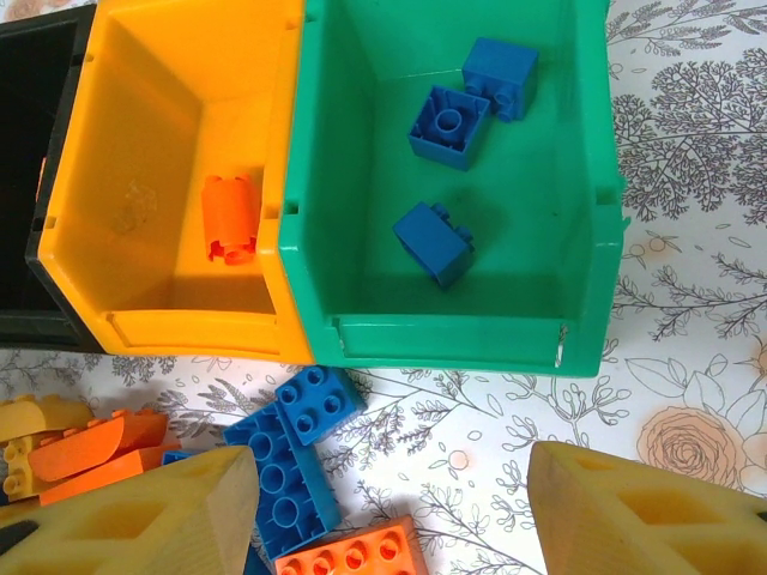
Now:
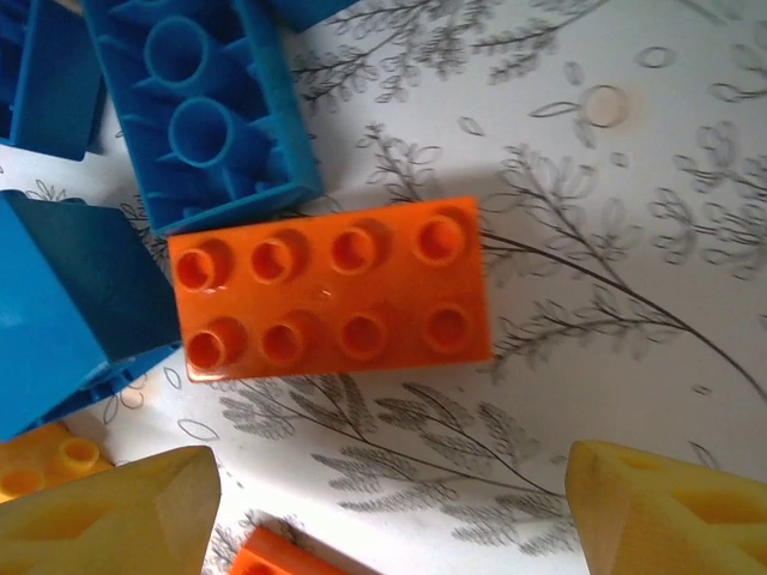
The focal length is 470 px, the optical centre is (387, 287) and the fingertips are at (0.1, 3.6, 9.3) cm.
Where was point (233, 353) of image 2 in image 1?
out of view
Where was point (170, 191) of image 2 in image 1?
[274, 537]
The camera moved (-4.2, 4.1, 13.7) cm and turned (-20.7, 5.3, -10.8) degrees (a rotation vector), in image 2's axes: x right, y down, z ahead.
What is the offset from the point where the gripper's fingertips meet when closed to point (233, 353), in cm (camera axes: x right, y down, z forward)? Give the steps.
Same point in image 1: out of view, so can't triangulate
Estimated depth ≈ 9.3 cm
Right of the camera = (x − centre x) × depth ÷ focal length = (233 − 387) × 9.3 ÷ 470 = -3.0 cm
Down from the camera = (y − centre y) × depth ÷ focal length = (353 − 287) × 9.3 ÷ 470 = 1.3 cm
Offset = (right, down, depth) − fingertips = (-3.0, 1.3, 9.3) − (0.1, 3.6, 9.3) = (-3.1, -2.3, 0.0) cm
Between the fingers? no
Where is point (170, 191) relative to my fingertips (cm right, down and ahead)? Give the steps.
Same point in image 1: (274, 537)
Lens distortion: small
Corrected for the turn = (274, 537) rotated by (20.7, -5.3, 10.8) degrees = (215, 326)
Shift in y = 326 − 191 = 135 px
Pixels from centre = 326 − 287 = 39 px
Depth = (focal length × move down − pixels from centre × move ahead) ÷ shift = (470 × 4.1 − 39 × 13.7) ÷ 135 = (1927 − 534.3) ÷ 135 = 1392.7 ÷ 135 = 10.3 cm
Right of the camera = (x − centre x) × depth ÷ focal length = (170 − 387) × 10.3 ÷ 470 = -4.8 cm
Down from the camera = (y − centre y) × depth ÷ focal length = (191 − 287) × 10.3 ÷ 470 = -2.1 cm
Offset = (right, down, depth) − fingertips = (-4.8, -2.1, 10.3) − (0.1, 3.6, 9.3) = (-4.9, -5.7, 1.0) cm
Between the fingers? no
